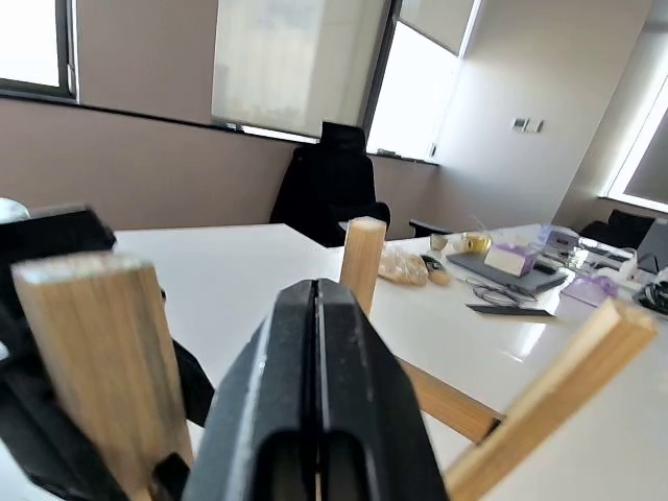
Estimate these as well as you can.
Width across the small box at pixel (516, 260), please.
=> 77 millimeters
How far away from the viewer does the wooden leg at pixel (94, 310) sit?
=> 96 millimeters
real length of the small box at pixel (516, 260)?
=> 124 millimeters
